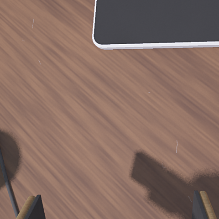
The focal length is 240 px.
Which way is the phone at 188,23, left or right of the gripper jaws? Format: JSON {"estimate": "right"}
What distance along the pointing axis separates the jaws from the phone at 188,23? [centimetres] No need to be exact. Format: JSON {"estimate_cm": 11}
